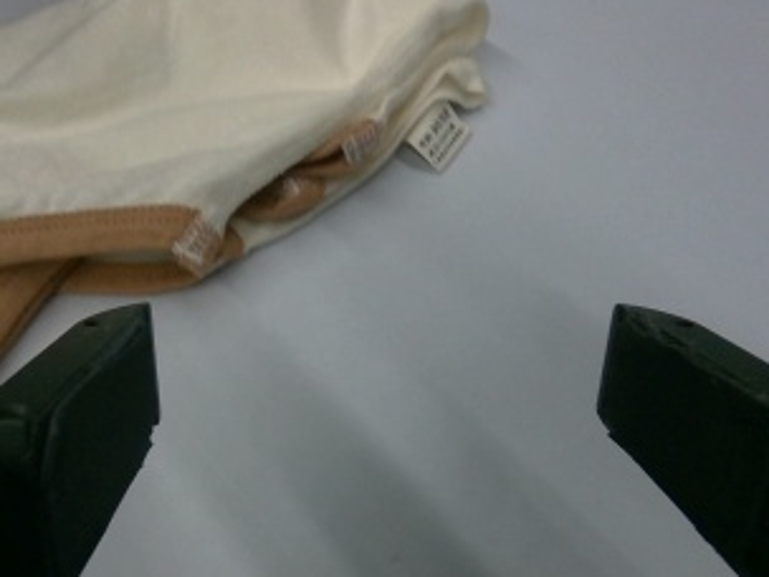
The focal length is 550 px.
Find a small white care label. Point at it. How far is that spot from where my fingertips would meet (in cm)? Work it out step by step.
Where the fingertips would meet: at (376, 330), depth ≈ 11.2 cm
Small white care label: at (438, 135), depth ≈ 16.8 cm
Ahead = object depth − fingertip depth = 16.8 − 11.2 = 5.6 cm
Right of the fingertips ≈ 2.4 cm
Down from the fingertips ≈ -5.6 cm
Distance = √(ahead² + right² + down²) = √(5.6² + 2.4² + (-5.6)²) = 8.3 cm
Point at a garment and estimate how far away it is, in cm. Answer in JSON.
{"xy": [112, 145], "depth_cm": 18.3}
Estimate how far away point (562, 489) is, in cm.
12.4
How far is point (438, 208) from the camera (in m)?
0.160
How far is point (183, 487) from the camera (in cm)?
13.6
